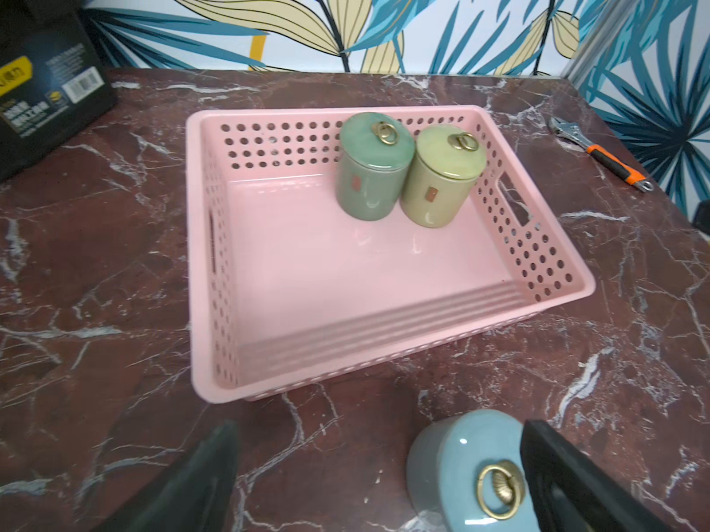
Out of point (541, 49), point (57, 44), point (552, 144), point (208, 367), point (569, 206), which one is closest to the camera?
point (208, 367)

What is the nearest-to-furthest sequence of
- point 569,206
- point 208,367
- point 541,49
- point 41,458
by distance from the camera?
point 208,367 → point 41,458 → point 569,206 → point 541,49

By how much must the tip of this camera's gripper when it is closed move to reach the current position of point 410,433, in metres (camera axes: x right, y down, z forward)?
(0.043, 0.092, 0.171)

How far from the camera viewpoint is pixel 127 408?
254 millimetres

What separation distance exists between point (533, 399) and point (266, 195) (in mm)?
360

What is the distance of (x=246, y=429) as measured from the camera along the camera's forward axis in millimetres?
256

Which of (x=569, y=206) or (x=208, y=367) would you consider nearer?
(x=208, y=367)

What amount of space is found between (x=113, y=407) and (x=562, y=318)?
17.76 inches

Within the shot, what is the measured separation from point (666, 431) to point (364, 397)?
327 millimetres

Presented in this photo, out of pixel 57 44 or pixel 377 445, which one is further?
pixel 57 44

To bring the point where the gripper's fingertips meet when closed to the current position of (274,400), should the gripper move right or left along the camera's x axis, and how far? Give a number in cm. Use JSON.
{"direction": "left", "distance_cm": 7.7}

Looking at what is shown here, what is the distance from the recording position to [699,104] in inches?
18.26

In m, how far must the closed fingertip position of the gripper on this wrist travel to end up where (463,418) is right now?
0.129

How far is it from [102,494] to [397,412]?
0.736ft

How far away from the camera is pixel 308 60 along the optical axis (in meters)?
0.516

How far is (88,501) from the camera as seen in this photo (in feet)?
0.742

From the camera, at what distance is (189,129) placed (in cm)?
28.7

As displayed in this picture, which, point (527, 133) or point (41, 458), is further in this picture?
point (527, 133)

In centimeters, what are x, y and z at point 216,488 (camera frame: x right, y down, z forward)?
(-3.8, 5.8, 8.7)

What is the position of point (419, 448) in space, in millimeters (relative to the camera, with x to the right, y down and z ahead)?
(51, 135, 233)

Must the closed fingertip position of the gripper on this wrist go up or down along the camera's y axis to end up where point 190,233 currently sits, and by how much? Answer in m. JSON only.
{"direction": "up", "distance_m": 0.073}

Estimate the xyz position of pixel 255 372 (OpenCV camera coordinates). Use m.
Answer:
(-0.087, 0.089, 0.274)

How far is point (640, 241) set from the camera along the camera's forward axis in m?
0.419

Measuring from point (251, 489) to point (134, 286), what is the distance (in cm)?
20.2

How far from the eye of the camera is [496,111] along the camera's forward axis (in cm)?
52.4

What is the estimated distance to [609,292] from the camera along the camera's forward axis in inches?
14.42

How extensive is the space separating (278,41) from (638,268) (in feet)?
2.063
